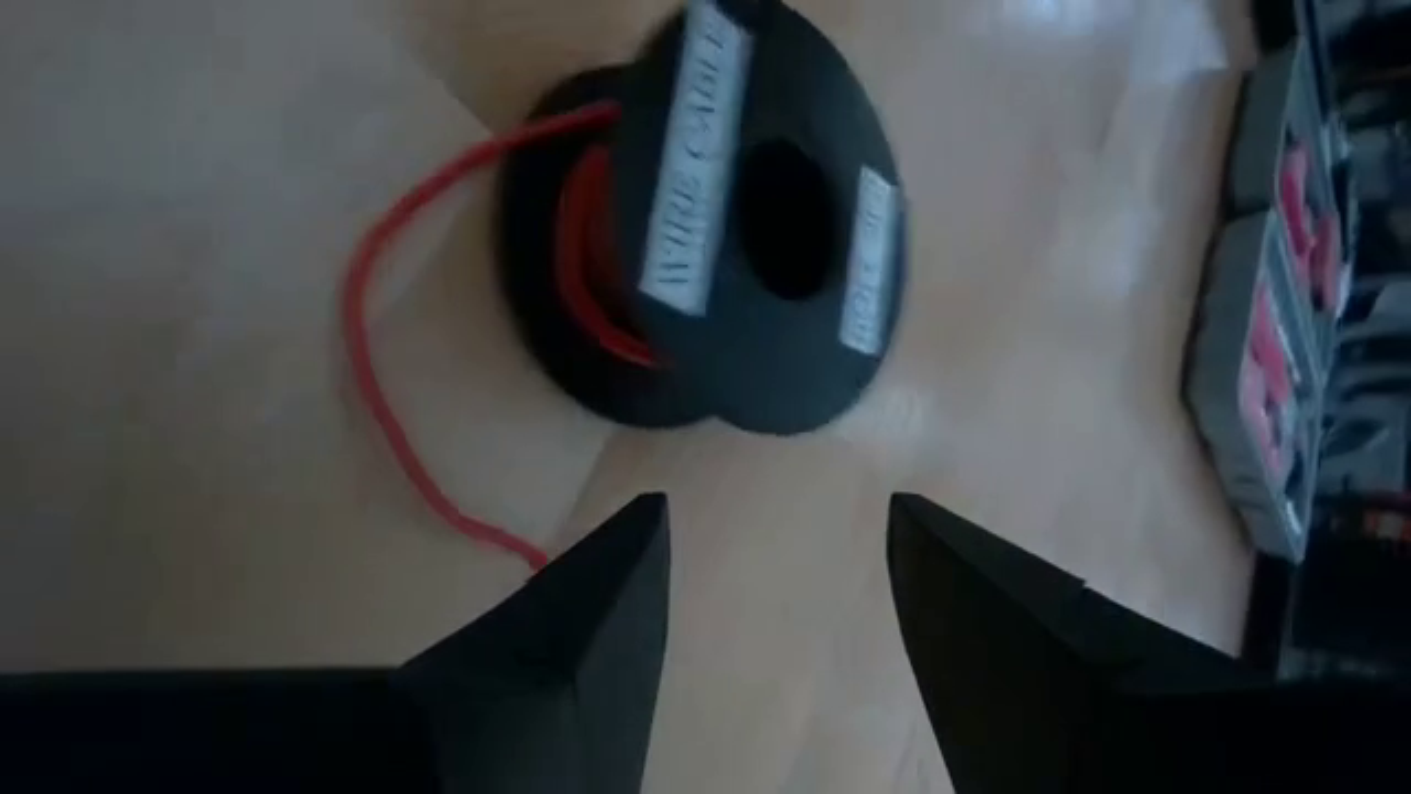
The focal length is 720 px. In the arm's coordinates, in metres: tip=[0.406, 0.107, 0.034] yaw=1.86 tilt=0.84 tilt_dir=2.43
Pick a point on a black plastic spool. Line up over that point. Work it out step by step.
Black plastic spool: at (761, 371)
Going straight down, the gripper lands at: (639, 506)
Gap right in the image ≈ -0.001 m
Gap up in the image ≈ 0.023 m
Image right, in the arm's axes = (cos(yaw), sin(yaw)) = (cos(1.86), sin(1.86)) = (-0.285, 0.958)
Image up, in the arm's axes = (-sin(yaw), cos(yaw)) = (-0.958, -0.285)
Move = gap right × image right + gap up × image up = -0.001 × (-0.285, 0.958) + 0.023 × (-0.958, -0.285) = (-0.022, -0.008) m
Goal = tip + move = (0.406, 0.107) + (-0.022, -0.008) = (0.384, 0.099) m
Distance to move = √((-0.022)² + (-0.008)²) = 0.023 m
Lined up before moving (within 0.02 m)? 0.023 ≥ 0.02, so no
